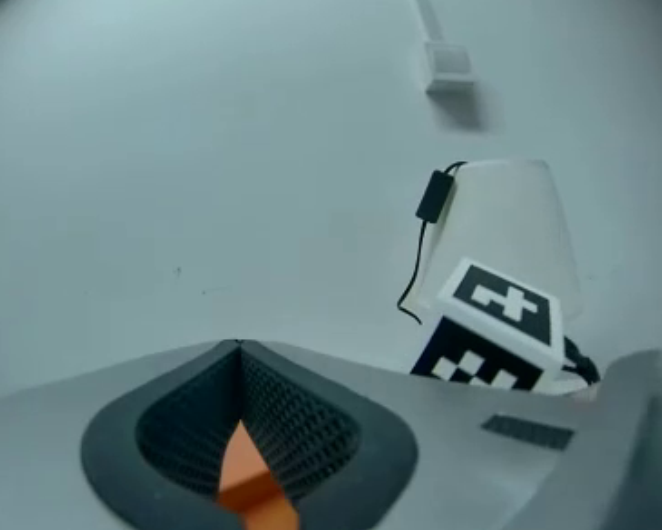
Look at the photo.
viewer distance to the wall @ 204,106 (centimetres): 42.6
depth at the surface at 423,287 (centimetres): 34.4
Euclidean the wall @ 204,106–the surface at 423,287 (centimetres): 48.4
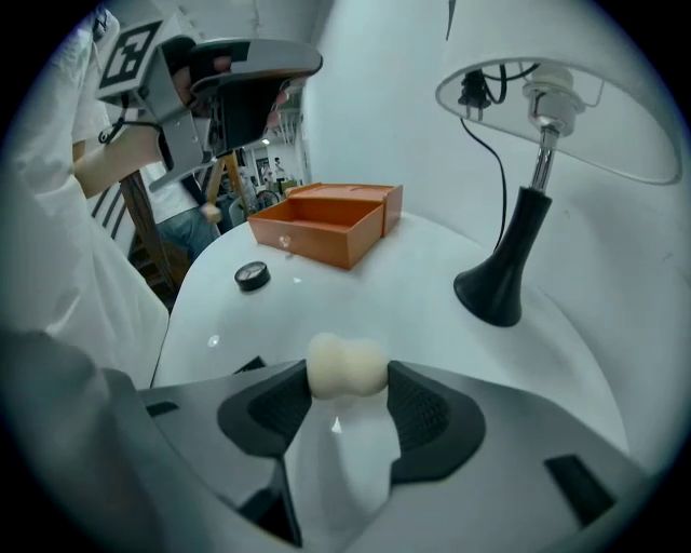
viewer distance to the cream sponge @ 346,366 (centimetres): 9.7
depth at the surface at 365,145 (centimetres): 60.9
Euclidean the surface at 417,334–the open orange box @ 325,230 (centimetres): 16.1
